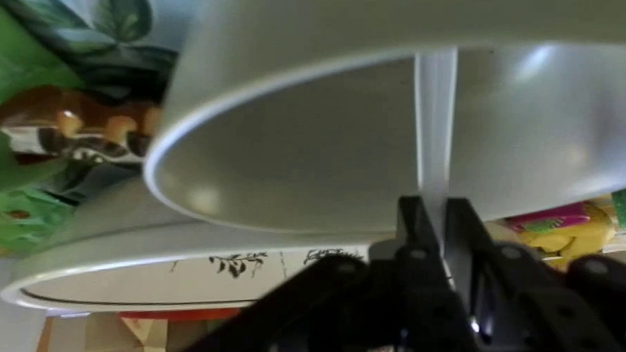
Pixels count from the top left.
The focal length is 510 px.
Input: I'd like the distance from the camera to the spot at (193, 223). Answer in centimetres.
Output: 20.6 cm.
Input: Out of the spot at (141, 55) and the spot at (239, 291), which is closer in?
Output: The spot at (141, 55).
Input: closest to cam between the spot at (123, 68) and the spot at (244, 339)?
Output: The spot at (244, 339).
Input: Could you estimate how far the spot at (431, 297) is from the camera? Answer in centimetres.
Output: 9.9 cm.
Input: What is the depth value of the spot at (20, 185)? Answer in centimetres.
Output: 23.7 cm.
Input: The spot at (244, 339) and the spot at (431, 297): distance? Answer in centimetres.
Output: 3.6 cm.
